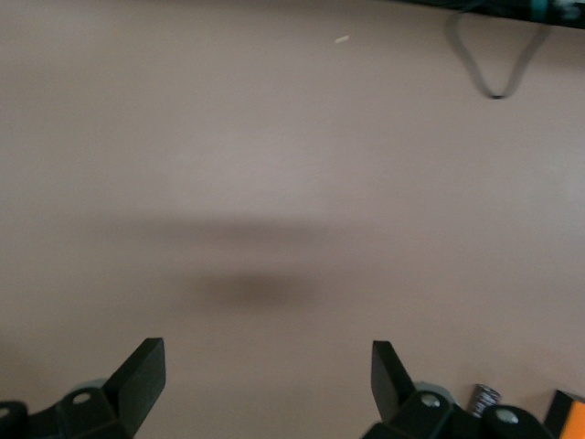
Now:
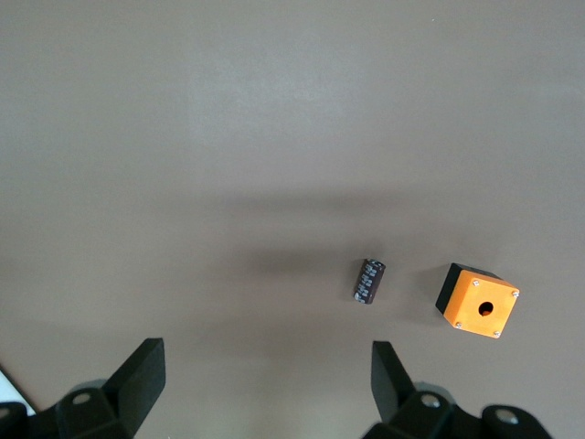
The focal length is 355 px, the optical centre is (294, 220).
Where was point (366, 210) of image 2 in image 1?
[483, 336]
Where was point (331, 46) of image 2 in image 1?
[465, 183]
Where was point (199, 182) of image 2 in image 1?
[327, 303]
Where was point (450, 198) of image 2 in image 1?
[559, 326]
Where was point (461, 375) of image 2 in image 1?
out of view
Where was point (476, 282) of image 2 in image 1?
out of view
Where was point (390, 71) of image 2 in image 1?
[514, 209]
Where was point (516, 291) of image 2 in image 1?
out of view
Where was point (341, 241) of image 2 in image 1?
[457, 366]
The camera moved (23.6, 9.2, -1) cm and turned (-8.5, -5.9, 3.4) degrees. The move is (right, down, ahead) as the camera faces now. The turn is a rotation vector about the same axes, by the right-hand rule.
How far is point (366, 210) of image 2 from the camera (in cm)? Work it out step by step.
Same point in image 1: (483, 336)
Lens distortion: small
With the camera's turn undone = (483, 336) rotated by (8.5, 5.9, -3.4) degrees = (530, 273)
Parallax in x = 530 - 366 = 164 px
Pixels from centre = 530 - 294 = 236 px
Depth = (focal length * move right - pixels from centre * move ahead) / parallax = (355 * 23.6 - 236 * (-1)) / 164 = (8378 - (-236)) / 164 = 8614 / 164 = 52.5 cm
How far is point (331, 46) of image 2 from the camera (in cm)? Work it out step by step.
Same point in image 1: (465, 183)
Lens distortion: small
With the camera's turn undone = (465, 183) rotated by (8.5, 5.9, -3.4) degrees = (514, 112)
Parallax in x = 514 - 331 = 183 px
Pixels from centre = 514 - 294 = 220 px
Depth = (focal length * move right - pixels from centre * move ahead) / parallax = (355 * 23.6 - 220 * (-1)) / 183 = (8378 - (-220)) / 183 = 8598 / 183 = 47.0 cm
